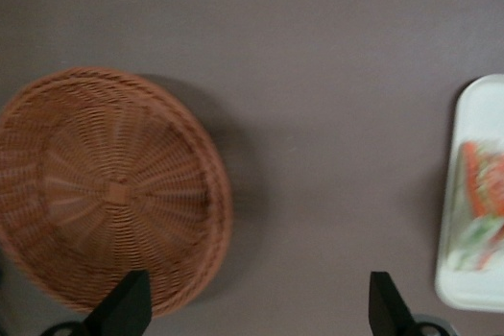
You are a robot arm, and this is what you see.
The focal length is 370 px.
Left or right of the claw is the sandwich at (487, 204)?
right
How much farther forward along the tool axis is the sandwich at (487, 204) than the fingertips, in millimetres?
roughly 184 mm
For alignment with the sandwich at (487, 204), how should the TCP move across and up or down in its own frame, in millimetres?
199 mm to the right, 23 mm down
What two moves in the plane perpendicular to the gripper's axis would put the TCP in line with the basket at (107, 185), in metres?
0.207 m to the left, 0.030 m down
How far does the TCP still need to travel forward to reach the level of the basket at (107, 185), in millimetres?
roughly 284 mm
